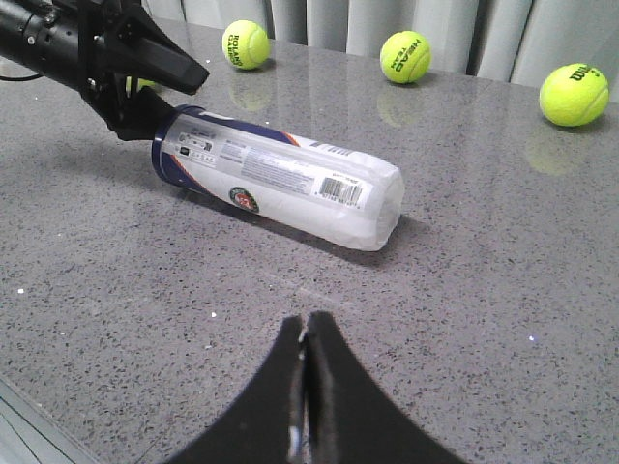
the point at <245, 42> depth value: 0.67 m
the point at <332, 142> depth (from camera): 0.53 m
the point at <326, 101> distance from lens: 0.62 m
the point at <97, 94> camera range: 0.39 m
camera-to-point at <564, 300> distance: 0.34 m
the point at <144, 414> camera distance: 0.28 m
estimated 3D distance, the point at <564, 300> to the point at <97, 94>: 0.39 m
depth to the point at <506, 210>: 0.42 m
